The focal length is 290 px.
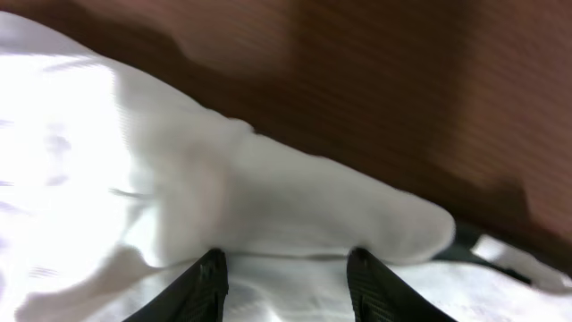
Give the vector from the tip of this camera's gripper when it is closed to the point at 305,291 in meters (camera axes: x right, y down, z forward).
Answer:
(0.007, 0.016, 0.015)

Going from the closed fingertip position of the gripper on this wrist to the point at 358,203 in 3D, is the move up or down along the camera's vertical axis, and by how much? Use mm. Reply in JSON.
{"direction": "up", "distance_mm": 19}

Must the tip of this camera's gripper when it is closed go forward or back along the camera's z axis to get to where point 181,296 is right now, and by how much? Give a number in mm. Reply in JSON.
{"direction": "back", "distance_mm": 33}

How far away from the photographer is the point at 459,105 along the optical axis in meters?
0.102

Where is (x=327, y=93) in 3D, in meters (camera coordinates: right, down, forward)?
(0.013, -0.023, 0.099)

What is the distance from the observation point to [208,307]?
0.077 m

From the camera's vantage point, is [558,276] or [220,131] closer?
[220,131]

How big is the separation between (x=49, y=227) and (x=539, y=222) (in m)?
0.184

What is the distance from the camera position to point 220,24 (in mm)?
92

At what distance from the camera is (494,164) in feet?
0.354

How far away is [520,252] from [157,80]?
0.147m

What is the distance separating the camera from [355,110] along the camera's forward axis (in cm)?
10.1

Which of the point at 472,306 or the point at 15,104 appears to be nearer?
the point at 15,104

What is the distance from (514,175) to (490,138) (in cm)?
1.9

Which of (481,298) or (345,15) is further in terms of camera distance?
(481,298)

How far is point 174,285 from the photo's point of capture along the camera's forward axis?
6.7 centimetres

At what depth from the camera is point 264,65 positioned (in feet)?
0.313

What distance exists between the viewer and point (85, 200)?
0.096m

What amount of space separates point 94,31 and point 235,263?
0.090 meters

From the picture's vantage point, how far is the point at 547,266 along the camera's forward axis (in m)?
0.117

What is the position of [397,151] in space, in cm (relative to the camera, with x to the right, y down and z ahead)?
(4.0, -0.4, 10.5)

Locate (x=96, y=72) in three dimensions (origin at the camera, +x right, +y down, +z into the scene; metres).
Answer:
(-0.056, -0.026, 0.083)

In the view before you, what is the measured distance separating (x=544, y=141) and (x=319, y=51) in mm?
91

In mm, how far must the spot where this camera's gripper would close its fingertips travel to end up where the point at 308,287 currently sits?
22
